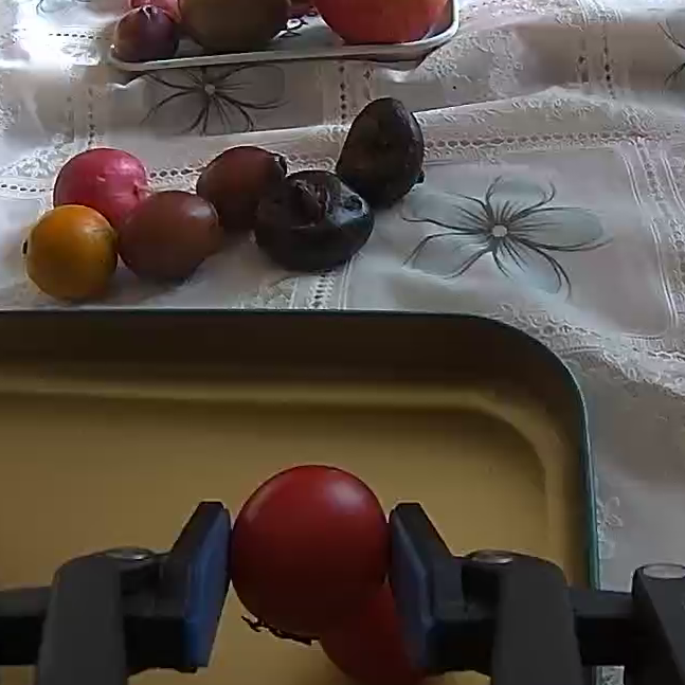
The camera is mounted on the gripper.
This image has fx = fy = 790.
Input: Determine the physical width of the dark fruit at pixel column 312, row 223. No need to be exact. Reply in plain English.
Output: The real width of the dark fruit at pixel column 312, row 223 is roughly 39 mm.
Input: The gold tin tray at pixel column 13, row 444 is how far from the camera? No need to be exact. Reply in plain English.
Output: The range from the camera to the gold tin tray at pixel column 13, row 444 is 260 mm.
Input: Identify the one closer to the camera: the dark fruit at pixel column 312, row 223 or the red cherry tomato at pixel column 306, row 553. Reply in plain English.
Output: Of the dark fruit at pixel column 312, row 223 and the red cherry tomato at pixel column 306, row 553, the lower depth value goes to the red cherry tomato.
